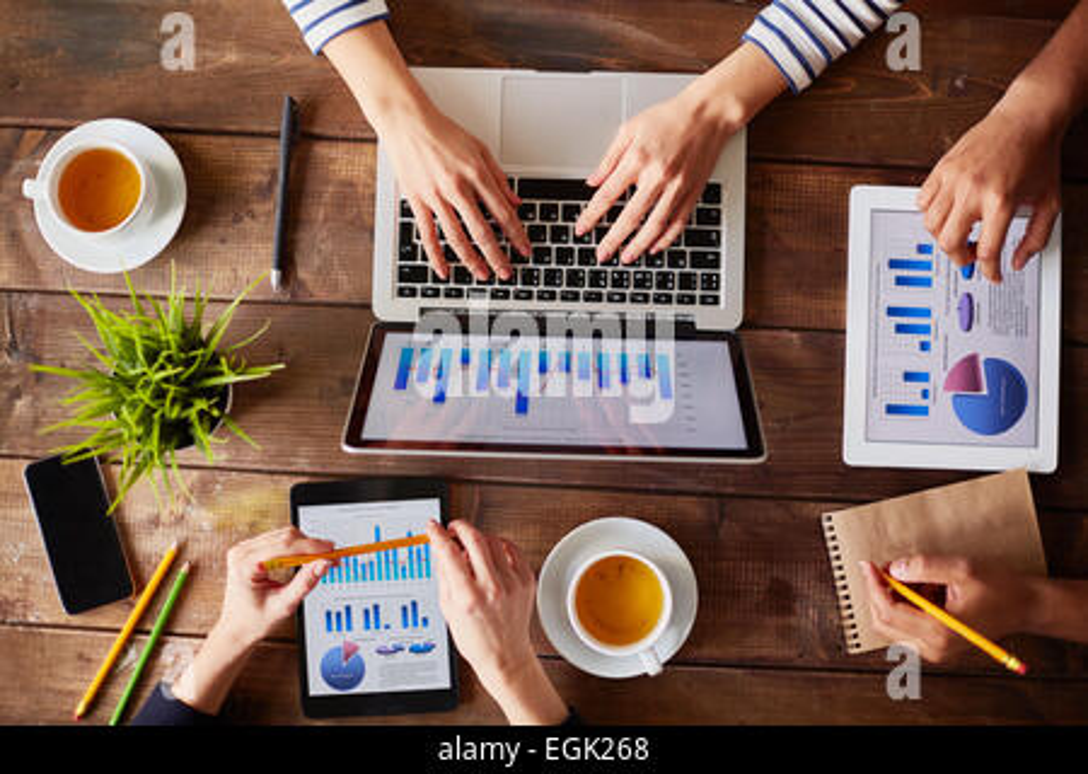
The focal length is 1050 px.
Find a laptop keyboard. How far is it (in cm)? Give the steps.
Location: (574, 257)
Endpoints: (397, 260), (721, 255)
Size in the image = √((721 - 397)² + (260 - 255)²) = 324 px
Physical size ≈ 27.4 cm
Depth = focal length · physical size / size in the image = 1050 · 27.4 / 324 = 88.8 cm
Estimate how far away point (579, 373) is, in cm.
84.1
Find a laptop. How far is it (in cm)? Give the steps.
Location: (557, 301)
Endpoints: (518, 73), (586, 455)
Size in the image = √((586 - 518)² + (455 - 73)²) = 388 px
Physical size ≈ 31.8 cm
Depth = focal length · physical size / size in the image = 1050 · 31.8 / 388 = 86.1 cm
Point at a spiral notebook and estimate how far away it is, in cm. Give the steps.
Location: (932, 533)
Endpoints: (835, 574), (1033, 501)
Size in the image = √((1033 - 835)² + (574 - 501)²) = 211 px
Physical size ≈ 17.8 cm
Depth = focal length · physical size / size in the image = 1050 · 17.8 / 211 = 88.6 cm
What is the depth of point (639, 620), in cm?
87.1
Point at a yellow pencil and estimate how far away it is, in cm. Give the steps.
Location: (126, 630)
Endpoints: (76, 717), (175, 543)
Size in the image = √((175 - 76)² + (717 - 543)²) = 200 px
Physical size ≈ 17.1 cm
Depth = focal length · physical size / size in the image = 1050 · 17.1 / 200 = 89.8 cm
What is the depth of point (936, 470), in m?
0.901
